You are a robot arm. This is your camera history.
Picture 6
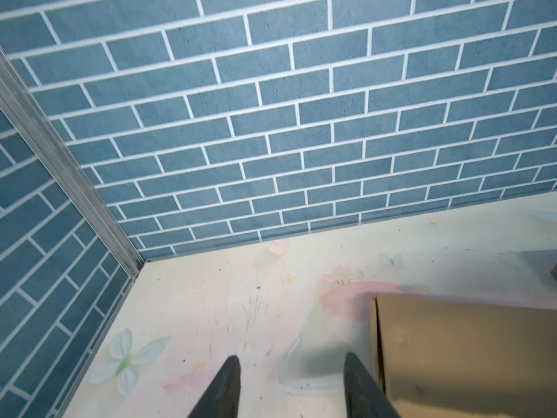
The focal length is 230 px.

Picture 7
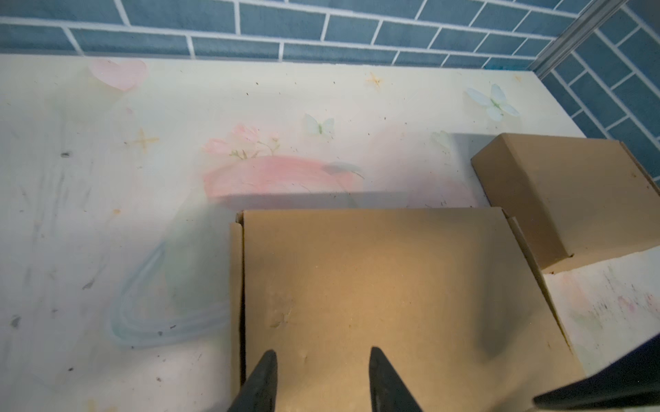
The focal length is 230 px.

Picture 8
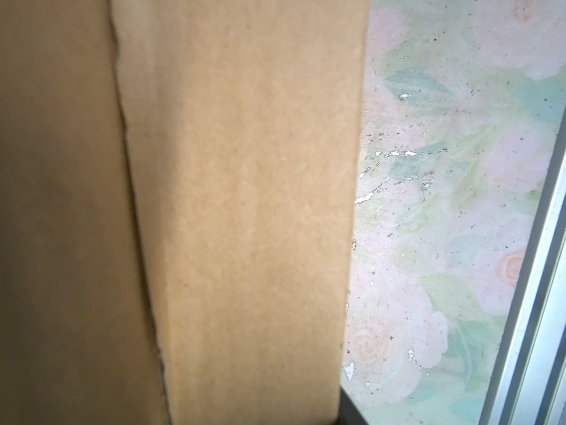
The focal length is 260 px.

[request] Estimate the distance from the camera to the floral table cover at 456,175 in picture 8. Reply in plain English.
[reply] That's 9 inches.
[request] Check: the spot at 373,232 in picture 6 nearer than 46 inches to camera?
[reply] Yep.
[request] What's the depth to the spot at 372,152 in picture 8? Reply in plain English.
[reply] I'd estimate 9 inches.
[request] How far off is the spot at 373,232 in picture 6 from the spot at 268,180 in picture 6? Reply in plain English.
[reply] My estimate is 10 inches.
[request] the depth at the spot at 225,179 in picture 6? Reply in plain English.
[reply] About 20 inches.
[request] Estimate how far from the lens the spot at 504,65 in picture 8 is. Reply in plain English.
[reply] The spot at 504,65 in picture 8 sits about 9 inches away.
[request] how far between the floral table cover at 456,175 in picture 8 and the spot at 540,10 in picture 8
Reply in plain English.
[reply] Estimated: 5 inches.
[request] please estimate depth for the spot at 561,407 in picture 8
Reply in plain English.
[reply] Estimated at 10 inches.
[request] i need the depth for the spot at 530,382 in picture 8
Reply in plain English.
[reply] It's roughly 10 inches from the lens.
